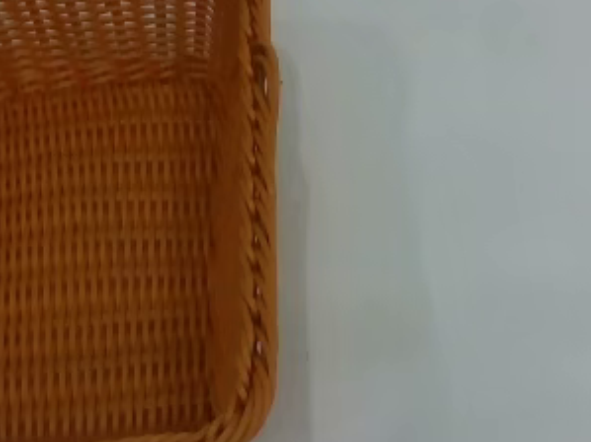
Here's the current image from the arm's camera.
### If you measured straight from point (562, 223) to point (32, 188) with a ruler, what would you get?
~26.0 cm

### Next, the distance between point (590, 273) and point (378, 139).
Somewhere around 12.6 cm.

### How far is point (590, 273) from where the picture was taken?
It's roughly 54.9 cm from the lens.

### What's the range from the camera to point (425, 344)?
Roughly 53.6 cm from the viewpoint.

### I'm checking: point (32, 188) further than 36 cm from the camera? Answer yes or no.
yes

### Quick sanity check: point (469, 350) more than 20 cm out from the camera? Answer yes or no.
yes

